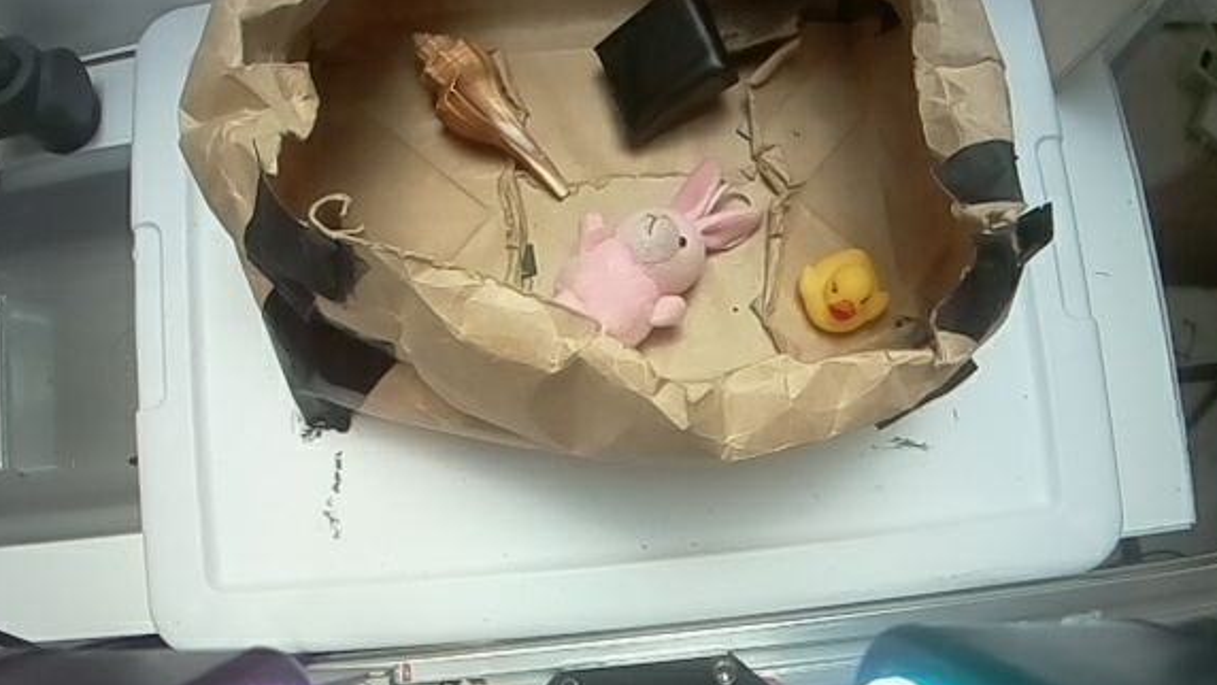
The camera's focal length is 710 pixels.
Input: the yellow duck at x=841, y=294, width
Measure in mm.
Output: 30 millimeters
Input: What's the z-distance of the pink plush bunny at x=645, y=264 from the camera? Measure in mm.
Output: 271 millimeters
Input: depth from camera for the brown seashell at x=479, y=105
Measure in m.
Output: 0.287 meters
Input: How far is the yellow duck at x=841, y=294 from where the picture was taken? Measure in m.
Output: 0.275 meters
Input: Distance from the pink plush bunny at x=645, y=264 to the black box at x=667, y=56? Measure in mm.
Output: 87 millimeters
